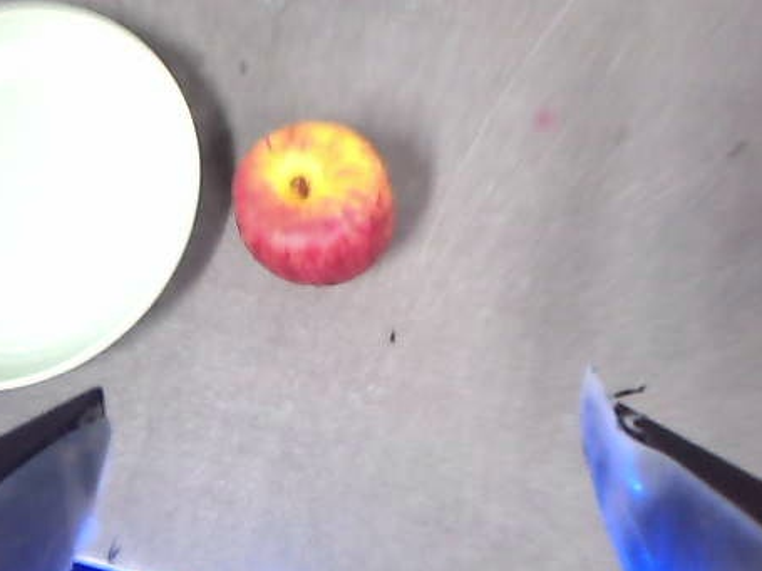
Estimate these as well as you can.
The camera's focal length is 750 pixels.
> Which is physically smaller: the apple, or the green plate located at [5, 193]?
the apple
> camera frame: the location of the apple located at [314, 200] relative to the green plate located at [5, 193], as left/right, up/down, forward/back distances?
16.6 cm to the right, 1.0 cm down, 8.3 cm back
